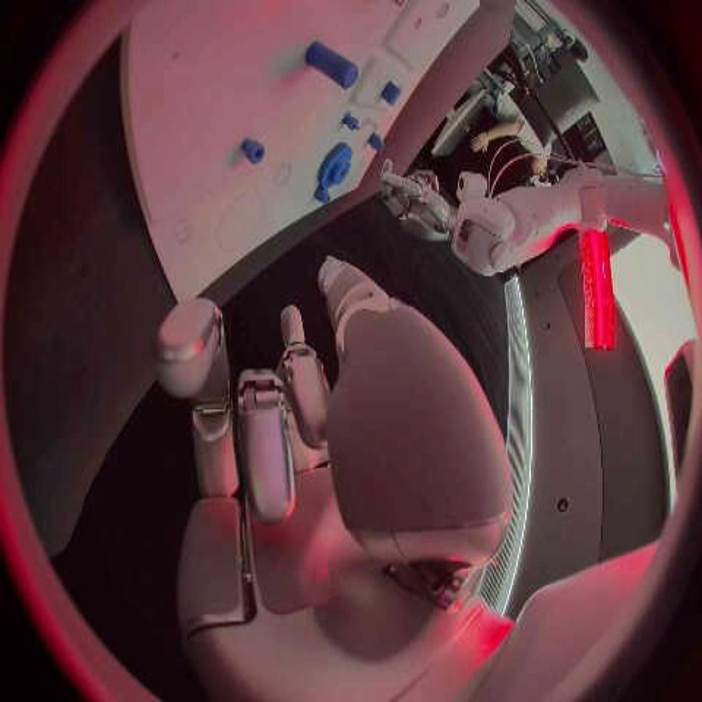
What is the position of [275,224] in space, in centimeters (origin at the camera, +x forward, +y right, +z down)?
(24.0, -9.5, -13.9)

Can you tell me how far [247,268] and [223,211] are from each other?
135 mm

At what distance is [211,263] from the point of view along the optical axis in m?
0.179

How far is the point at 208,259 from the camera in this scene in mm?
170

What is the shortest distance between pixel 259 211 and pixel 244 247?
0.045 metres

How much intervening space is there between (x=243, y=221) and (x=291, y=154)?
0.252 feet

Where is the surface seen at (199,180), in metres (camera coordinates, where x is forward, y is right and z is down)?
(0.094, -0.100, -0.094)

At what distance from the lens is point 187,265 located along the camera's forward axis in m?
0.147

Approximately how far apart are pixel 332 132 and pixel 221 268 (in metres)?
0.187

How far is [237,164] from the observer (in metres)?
0.113

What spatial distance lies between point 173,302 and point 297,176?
18.3cm

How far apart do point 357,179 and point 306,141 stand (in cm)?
22.7

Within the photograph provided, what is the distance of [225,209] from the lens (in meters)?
0.145

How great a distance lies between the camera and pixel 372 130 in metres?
0.237

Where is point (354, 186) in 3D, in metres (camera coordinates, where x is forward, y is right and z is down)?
(0.371, 0.021, -0.285)

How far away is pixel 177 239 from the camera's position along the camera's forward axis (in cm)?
11.6

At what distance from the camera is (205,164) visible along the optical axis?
0.088 m

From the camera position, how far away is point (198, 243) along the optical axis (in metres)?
0.142
